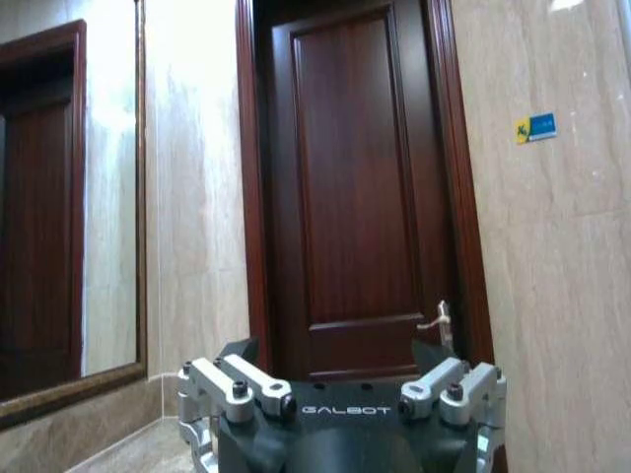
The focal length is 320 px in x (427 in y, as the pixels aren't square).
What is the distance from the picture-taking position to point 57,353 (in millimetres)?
1345

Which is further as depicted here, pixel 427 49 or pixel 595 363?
pixel 427 49

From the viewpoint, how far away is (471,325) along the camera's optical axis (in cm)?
101.1

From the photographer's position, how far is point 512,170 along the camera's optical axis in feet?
3.424

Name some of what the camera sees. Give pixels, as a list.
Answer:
- mirror (59, 217)

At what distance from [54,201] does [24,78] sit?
47.2 centimetres

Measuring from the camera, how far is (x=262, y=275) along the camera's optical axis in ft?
3.863

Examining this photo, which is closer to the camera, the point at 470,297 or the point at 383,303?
the point at 470,297

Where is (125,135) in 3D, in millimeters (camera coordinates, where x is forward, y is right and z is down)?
(1312, -801, -332)

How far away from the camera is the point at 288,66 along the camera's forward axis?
1337mm

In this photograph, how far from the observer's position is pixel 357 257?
121.2cm

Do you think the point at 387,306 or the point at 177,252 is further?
the point at 177,252

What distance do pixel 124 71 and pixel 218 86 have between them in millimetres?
413

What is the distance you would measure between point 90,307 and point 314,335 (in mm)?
895

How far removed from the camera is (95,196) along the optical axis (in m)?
1.310

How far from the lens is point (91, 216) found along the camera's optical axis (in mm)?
1304

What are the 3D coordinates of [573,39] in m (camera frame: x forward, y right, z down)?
(1.048, 0.841, -0.504)

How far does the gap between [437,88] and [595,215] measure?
1.903 feet
